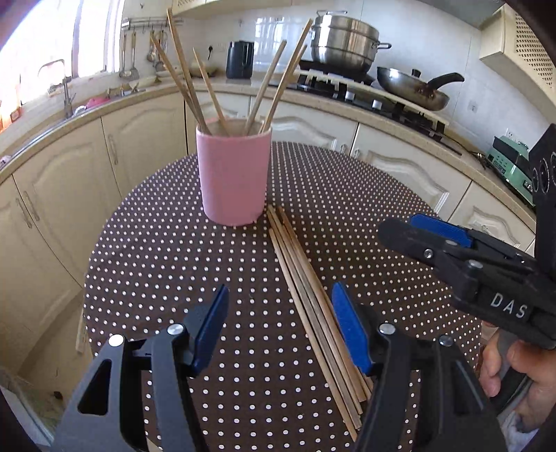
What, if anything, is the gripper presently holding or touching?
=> The gripper does not appear to be holding anything, as its black fingers are open.
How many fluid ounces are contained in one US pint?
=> 16 US fluid ounces
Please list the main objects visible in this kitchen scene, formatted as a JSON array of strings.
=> ["dotted table", "pink cup", "chopsticks", "steel pot", "frying pan", "stove", "cabinets", "faucet", "black gripper"]
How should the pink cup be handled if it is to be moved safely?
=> It should be gripped firmly around its sides and kept upright so that the sticks inside do not fall out.
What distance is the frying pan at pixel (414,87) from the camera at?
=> 487 mm
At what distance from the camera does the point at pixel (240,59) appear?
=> 806 mm
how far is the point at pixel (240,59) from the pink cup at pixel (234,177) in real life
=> 1026 mm
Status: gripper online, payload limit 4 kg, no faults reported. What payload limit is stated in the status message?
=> The stated payload limit is 4 kg.
